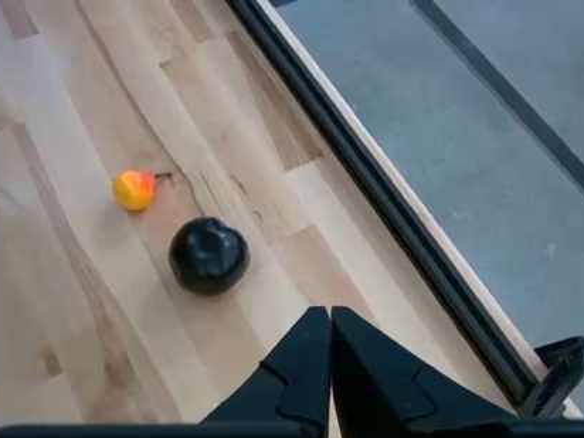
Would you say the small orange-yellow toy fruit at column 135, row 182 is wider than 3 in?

no

